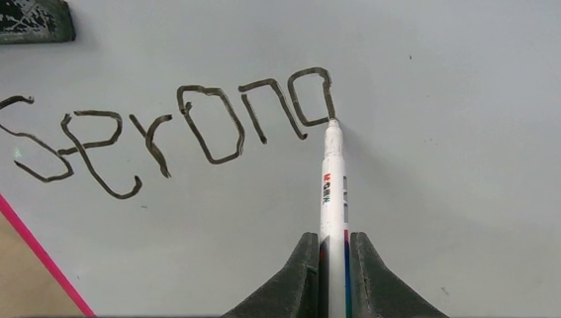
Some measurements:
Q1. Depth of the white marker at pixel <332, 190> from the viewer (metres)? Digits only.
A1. 0.162

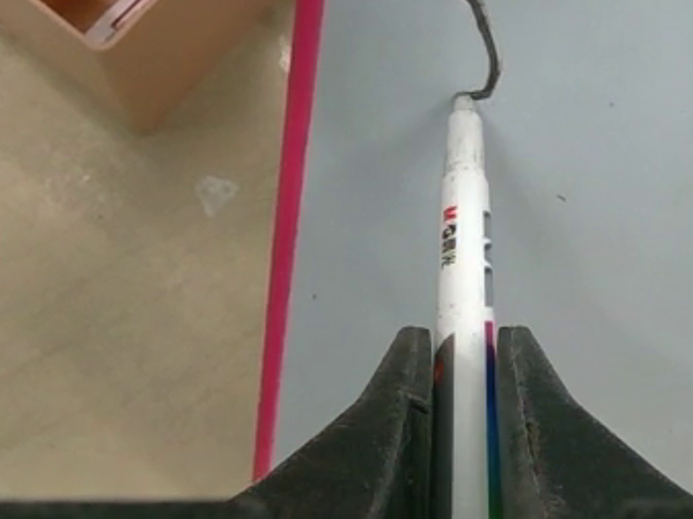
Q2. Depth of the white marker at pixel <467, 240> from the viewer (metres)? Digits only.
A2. 0.160

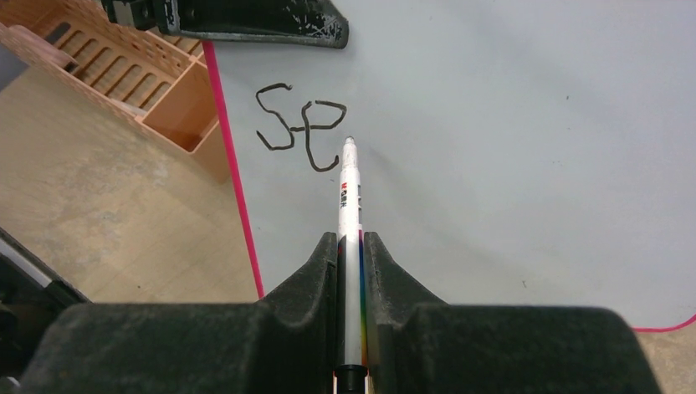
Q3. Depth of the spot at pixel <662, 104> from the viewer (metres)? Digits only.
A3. 0.210

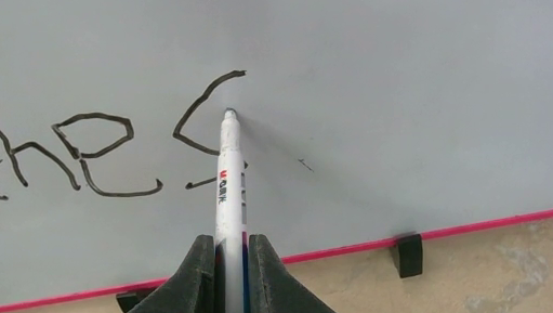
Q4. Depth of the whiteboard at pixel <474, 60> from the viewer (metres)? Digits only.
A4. 0.191

